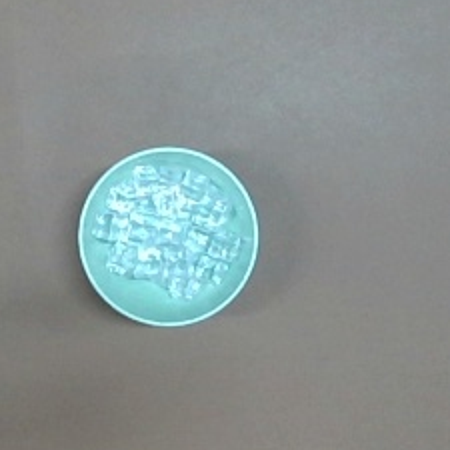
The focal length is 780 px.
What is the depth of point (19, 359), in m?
0.643
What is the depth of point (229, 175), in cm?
57.7
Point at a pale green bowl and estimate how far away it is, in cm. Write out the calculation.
Pixel: (145, 303)
Edges: (79, 236), (257, 236)
Span in pixels = 257 − 79 = 178 px
Real span ≈ 13.4 cm
Depth = focal length × real span / span in pixels = 780 × 13.4 / 178 = 58.7 cm
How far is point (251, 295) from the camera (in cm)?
63.5
